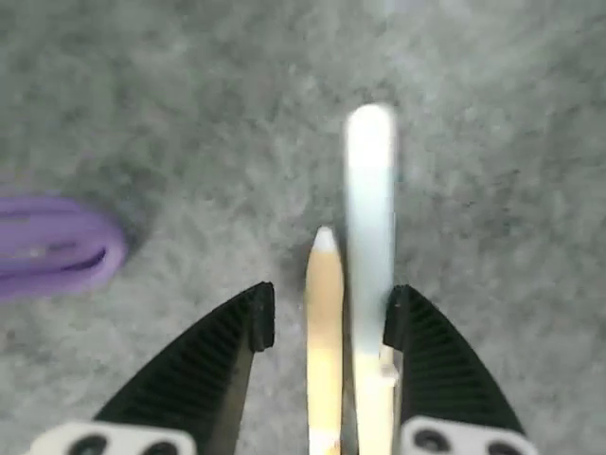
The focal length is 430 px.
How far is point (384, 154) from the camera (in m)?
0.116
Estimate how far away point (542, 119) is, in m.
0.119
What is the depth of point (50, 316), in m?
0.130
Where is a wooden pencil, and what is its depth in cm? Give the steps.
Pixel: (324, 323)
Opposite edges: (307, 340), (343, 341)
Span in the image = √((343 - 307)² + (341 - 340)²) = 36 px
Real span ≈ 1.1 cm
Distance from the camera = focal length · real span / span in the image = 430 · 1.1 / 36 = 13.1 cm
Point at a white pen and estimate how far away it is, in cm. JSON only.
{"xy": [369, 238], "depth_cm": 12.3}
